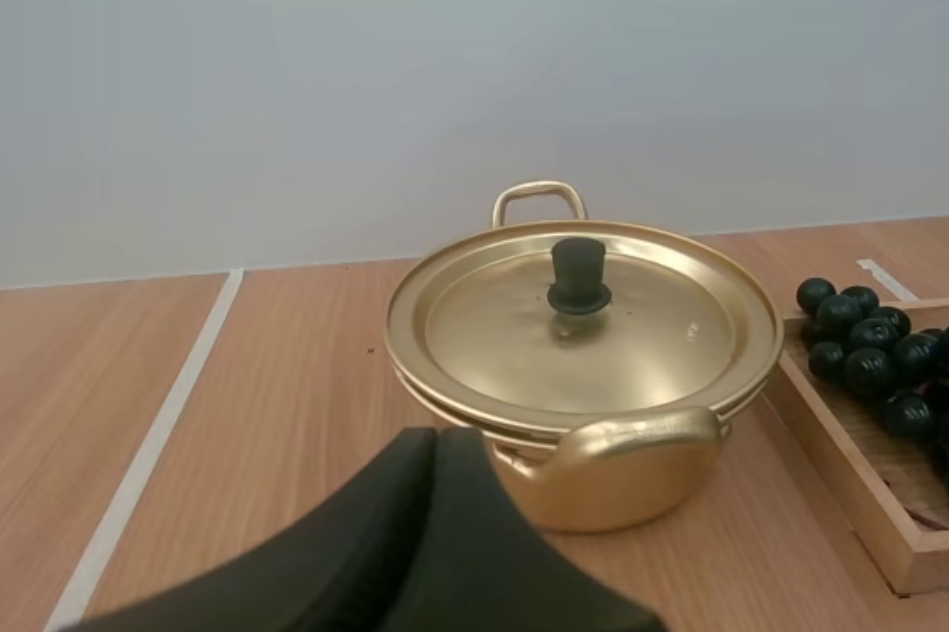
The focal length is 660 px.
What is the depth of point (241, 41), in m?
0.41
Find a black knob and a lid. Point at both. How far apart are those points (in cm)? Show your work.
Black knob: pixel (577, 293), depth ≈ 28.3 cm
Lid: pixel (641, 322), depth ≈ 27.9 cm
Difference across the image ≈ 2.9 cm
Depth difference = 28.3 - 27.9 = 0.4 cm
Straight-line distance = √(difference across the image² + depth difference²) = √(2.9² + 0.4²) = 2.9 cm
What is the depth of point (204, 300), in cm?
45.5
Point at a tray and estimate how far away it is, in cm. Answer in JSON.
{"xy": [878, 478], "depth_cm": 26.6}
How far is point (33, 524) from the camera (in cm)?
29.0
